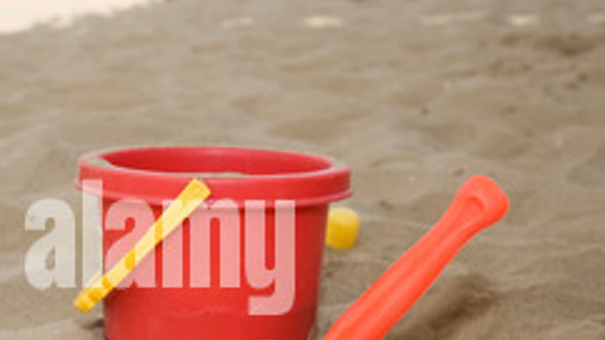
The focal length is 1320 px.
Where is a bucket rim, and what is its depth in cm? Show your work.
Location: (238, 186)
Edges: (78, 171), (348, 178)
Span in the image = √((348 - 78)² + (178 - 171)²) = 270 px
Physical span ≈ 16.1 cm
Depth = focal length · physical span / span in the image = 1320 · 16.1 / 270 = 78.7 cm
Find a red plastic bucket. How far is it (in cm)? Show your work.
Location: (213, 248)
Edges: (106, 298), (348, 196)
Span in the image = √((348 - 106)² + (298 - 196)²) = 263 px
Physical span ≈ 16.1 cm
Depth = focal length · physical span / span in the image = 1320 · 16.1 / 263 = 80.8 cm
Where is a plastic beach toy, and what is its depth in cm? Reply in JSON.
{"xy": [356, 326], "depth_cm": 76.9}
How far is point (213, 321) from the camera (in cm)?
81.8
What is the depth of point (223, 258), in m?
0.797
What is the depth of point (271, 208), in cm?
78.1
